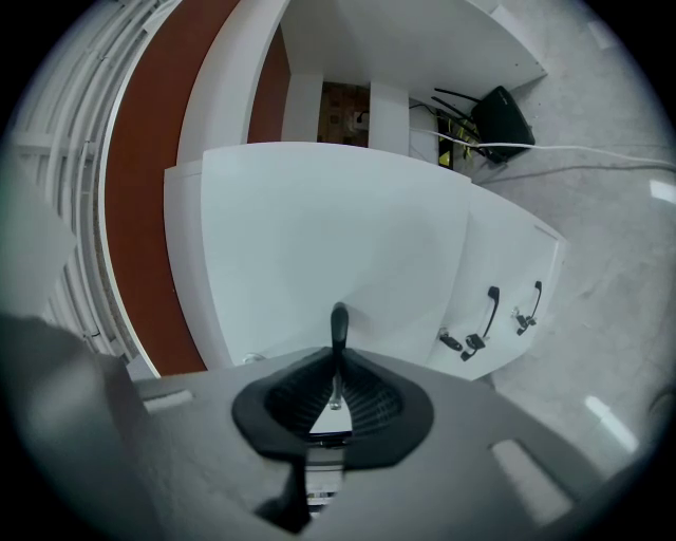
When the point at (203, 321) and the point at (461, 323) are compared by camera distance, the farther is the point at (461, 323).
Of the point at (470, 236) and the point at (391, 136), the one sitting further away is the point at (391, 136).
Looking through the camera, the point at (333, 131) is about 22 inches away.
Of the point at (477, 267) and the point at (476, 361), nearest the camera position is the point at (477, 267).
